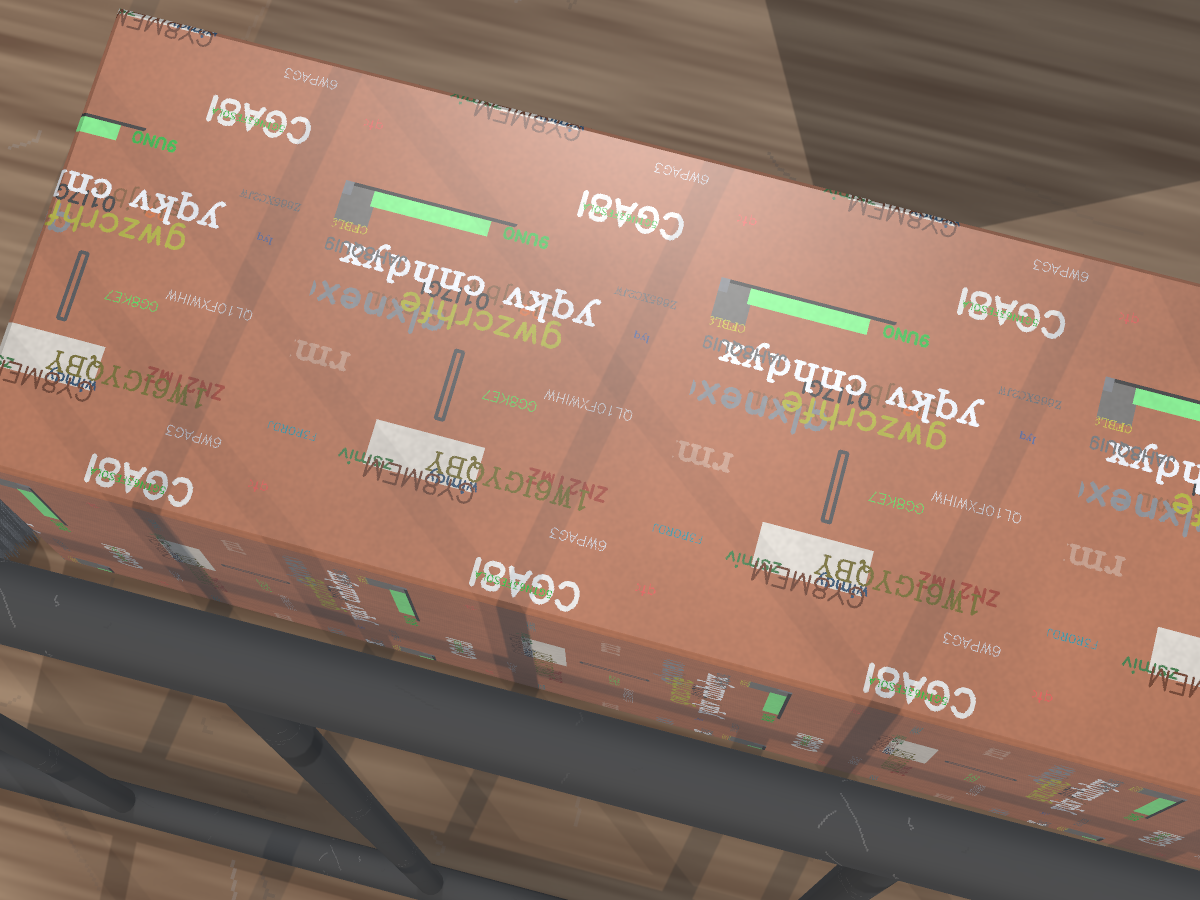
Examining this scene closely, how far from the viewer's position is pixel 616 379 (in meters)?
0.331

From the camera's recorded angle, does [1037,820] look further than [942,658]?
Yes

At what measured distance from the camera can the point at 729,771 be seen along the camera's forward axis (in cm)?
16.6

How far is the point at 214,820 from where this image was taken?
1.232ft

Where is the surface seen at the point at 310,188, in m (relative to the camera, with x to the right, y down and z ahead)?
(-0.041, -0.037, 0.338)

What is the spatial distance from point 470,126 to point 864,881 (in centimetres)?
17.9

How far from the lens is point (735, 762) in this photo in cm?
16.6

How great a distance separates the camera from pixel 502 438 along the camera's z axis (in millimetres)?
329

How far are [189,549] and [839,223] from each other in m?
0.105

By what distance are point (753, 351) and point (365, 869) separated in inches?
4.21

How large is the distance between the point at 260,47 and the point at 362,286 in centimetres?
3.9

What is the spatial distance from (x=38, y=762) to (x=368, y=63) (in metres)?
0.151

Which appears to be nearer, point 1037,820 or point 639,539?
point 639,539

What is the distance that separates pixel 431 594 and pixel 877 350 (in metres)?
0.070

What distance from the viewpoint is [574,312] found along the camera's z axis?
0.333 metres

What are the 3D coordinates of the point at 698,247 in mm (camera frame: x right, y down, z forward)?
(14, -28, 336)

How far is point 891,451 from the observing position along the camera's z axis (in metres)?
0.328

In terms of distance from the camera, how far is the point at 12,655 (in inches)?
15.33

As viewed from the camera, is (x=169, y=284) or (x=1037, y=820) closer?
(x=169, y=284)

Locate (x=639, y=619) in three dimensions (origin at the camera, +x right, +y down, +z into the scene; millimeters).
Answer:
(5, 23, 322)

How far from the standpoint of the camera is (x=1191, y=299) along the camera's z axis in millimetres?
334
